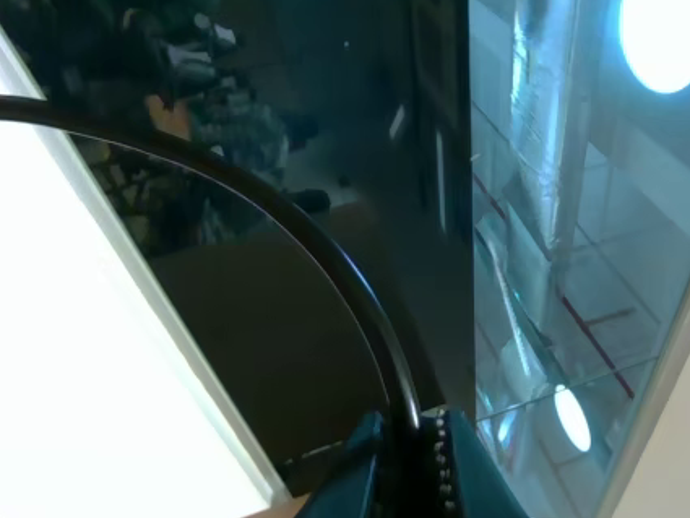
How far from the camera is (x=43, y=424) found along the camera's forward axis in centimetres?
77.3

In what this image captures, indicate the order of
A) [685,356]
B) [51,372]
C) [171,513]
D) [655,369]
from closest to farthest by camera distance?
[51,372] < [171,513] < [685,356] < [655,369]

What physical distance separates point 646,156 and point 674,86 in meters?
0.154

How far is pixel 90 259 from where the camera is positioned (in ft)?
2.022

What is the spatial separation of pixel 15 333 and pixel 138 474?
0.368 metres

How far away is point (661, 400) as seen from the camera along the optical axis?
125.8 cm

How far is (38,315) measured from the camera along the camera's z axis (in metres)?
0.649

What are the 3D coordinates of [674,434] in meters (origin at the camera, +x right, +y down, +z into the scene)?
(0.944, 0.505, 1.404)

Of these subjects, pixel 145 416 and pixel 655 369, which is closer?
pixel 145 416

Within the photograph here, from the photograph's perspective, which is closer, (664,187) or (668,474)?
(664,187)

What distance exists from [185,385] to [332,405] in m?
0.343

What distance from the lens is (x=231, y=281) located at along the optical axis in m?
0.820

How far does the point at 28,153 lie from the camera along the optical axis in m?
0.528

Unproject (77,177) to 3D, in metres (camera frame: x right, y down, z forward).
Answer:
(-0.267, -0.082, 0.568)

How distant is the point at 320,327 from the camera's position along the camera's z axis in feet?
3.001

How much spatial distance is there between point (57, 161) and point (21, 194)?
4.7 centimetres

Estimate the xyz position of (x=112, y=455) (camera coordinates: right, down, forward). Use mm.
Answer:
(-350, 300, 856)

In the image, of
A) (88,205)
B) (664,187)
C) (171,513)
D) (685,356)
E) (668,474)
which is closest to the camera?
(88,205)

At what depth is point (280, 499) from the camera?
3.602 feet

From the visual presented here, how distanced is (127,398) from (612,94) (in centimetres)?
96.5

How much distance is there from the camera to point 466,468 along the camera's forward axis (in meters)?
0.069

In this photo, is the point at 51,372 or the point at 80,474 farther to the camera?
the point at 80,474

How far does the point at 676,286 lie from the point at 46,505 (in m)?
1.242
